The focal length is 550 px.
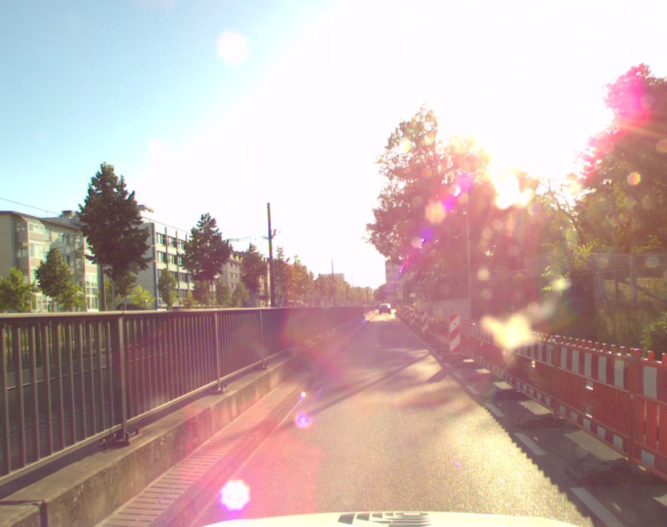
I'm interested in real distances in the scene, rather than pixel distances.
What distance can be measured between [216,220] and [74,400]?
84.0ft

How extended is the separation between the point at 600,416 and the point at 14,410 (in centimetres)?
499

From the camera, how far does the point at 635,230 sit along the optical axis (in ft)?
123

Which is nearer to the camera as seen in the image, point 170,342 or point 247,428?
point 170,342

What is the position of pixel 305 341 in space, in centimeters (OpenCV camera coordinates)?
(-68, 199, 1407)

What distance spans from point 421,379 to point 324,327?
7940 millimetres

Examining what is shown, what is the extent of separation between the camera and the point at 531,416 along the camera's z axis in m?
6.66

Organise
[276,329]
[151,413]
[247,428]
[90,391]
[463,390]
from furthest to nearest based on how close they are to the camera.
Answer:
1. [276,329]
2. [463,390]
3. [247,428]
4. [151,413]
5. [90,391]

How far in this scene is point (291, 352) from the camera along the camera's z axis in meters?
11.9

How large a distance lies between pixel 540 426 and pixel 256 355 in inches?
178

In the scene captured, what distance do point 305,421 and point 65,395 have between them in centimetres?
409

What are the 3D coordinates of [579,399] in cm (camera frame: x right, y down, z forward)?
(278, 150, 591)

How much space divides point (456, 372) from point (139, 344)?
903 cm

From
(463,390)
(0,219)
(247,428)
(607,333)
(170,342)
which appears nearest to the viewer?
(170,342)

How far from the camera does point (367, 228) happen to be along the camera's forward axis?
66.5 metres

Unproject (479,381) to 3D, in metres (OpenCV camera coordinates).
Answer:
(2.96, 2.34, 10.72)

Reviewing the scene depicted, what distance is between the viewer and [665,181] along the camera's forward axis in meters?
35.9

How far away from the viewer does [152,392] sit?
16.3ft

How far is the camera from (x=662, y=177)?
33.6 m

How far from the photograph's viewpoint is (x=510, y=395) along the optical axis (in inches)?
344

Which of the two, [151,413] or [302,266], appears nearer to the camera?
[151,413]

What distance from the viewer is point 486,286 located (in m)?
33.5
